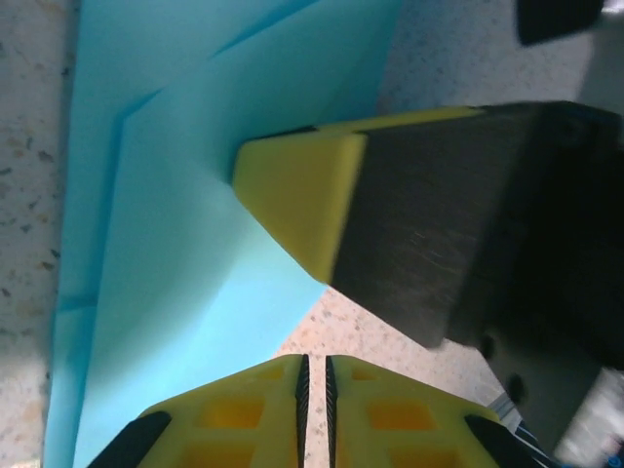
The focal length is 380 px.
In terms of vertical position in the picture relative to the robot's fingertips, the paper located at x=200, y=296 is further up.
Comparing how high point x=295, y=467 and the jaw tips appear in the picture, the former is lower.
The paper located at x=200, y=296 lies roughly 43 mm from the fingertips.
